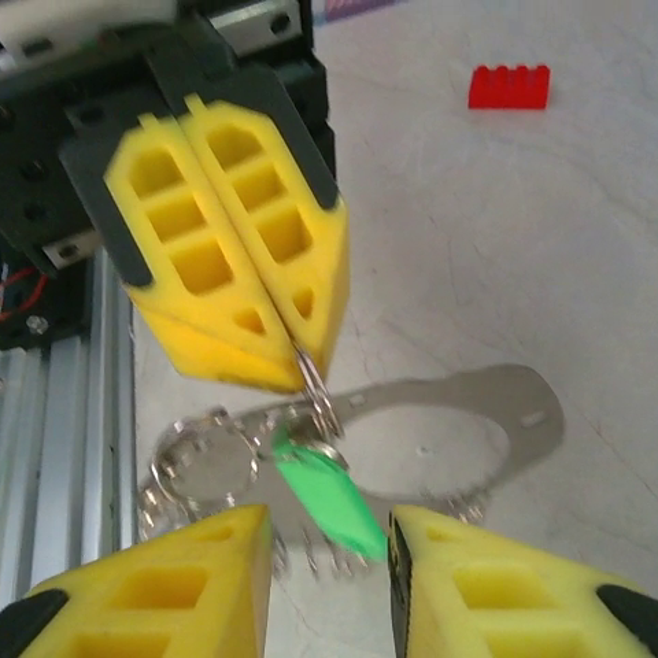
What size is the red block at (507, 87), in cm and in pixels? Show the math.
Real size: about 6.2 cm
Endpoints: (470, 87), (549, 87)
Size in the image = 549 - 470 = 79 px
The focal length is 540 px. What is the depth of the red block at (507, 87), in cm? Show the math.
Distance = focal length * real size / size in the image = 540 * 6.2 / 79 = 42.4 cm
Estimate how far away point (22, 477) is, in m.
0.328
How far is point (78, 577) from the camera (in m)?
0.067
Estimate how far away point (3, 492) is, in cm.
32.4
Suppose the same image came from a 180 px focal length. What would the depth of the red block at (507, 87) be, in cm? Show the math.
Distance = focal length * real size / size in the image = 180 * 6.2 / 79 = 14.1 cm
